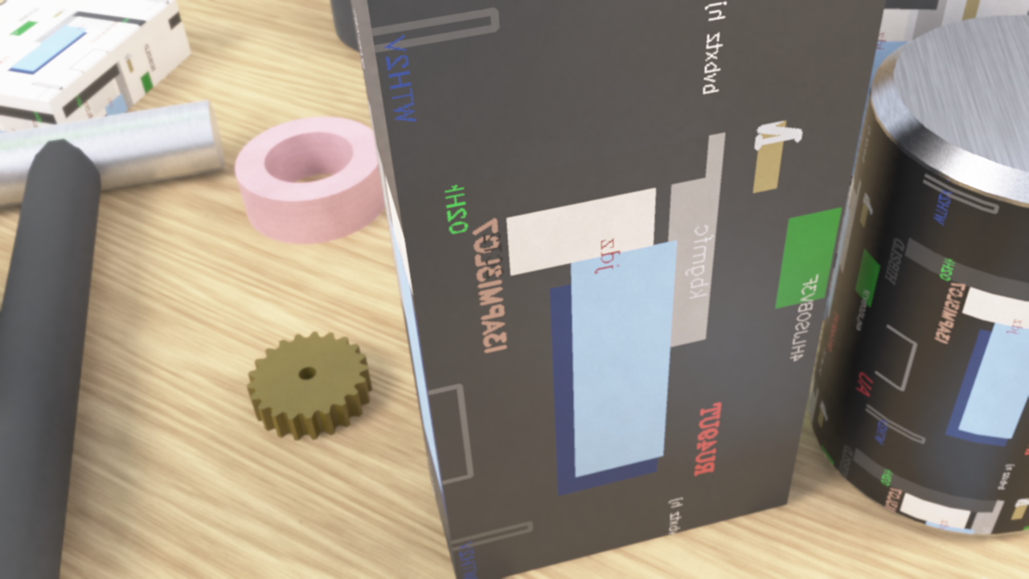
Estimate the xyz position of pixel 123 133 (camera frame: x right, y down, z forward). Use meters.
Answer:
(-0.143, -0.057, 0.388)

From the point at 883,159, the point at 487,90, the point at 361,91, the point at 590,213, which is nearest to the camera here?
the point at 487,90

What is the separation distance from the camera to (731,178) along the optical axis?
0.201m

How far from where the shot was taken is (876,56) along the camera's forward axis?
0.882 ft

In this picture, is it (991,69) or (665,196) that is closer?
(665,196)

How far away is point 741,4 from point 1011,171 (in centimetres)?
6.7

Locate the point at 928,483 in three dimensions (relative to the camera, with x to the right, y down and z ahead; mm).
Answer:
(101, 47, 258)

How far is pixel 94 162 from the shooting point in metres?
0.386

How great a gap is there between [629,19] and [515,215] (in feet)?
0.135

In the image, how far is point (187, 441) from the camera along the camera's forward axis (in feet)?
1.009

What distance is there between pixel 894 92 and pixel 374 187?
0.199 meters

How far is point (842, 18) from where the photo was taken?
0.184 meters

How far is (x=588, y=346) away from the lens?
22.1 cm

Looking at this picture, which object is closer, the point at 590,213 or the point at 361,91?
the point at 590,213

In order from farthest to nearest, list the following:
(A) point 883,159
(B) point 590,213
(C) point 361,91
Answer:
(C) point 361,91
(A) point 883,159
(B) point 590,213

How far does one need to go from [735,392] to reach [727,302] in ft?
0.096

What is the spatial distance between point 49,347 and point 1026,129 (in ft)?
0.852

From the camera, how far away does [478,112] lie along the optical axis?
0.581 feet

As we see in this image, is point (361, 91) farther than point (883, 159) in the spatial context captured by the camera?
Yes

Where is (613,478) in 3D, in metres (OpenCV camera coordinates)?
(0.024, 0.045, 0.252)

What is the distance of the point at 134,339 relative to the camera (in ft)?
1.118

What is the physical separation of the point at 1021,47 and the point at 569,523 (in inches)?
5.93

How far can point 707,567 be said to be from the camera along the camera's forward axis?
0.876ft
